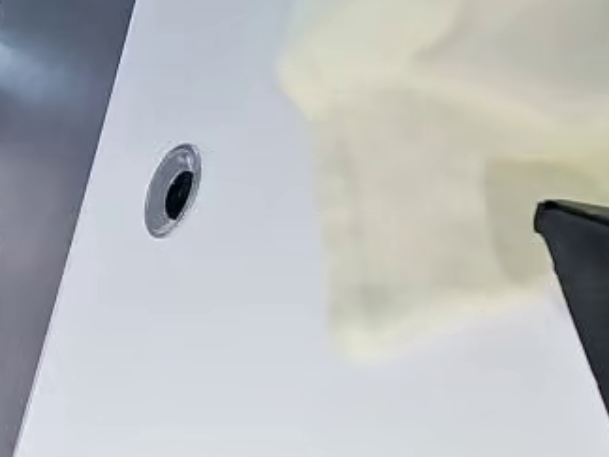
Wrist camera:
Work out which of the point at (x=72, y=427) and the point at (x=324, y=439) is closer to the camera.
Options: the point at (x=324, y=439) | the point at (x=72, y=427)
the point at (x=324, y=439)
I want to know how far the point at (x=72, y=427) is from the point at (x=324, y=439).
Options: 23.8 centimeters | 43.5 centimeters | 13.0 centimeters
23.8 centimeters
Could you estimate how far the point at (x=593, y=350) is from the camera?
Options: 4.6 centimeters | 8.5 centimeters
8.5 centimeters
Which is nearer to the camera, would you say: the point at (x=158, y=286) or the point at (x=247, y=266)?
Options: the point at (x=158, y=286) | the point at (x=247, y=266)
the point at (x=247, y=266)
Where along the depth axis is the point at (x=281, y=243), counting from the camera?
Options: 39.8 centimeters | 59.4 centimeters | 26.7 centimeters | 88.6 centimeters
26.7 centimeters
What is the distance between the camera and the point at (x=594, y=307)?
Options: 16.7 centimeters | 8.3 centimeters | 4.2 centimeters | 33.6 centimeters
8.3 centimeters
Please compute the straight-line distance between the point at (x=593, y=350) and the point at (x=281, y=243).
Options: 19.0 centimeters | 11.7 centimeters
19.0 centimeters
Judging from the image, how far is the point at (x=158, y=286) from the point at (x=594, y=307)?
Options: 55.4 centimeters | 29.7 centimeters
29.7 centimeters
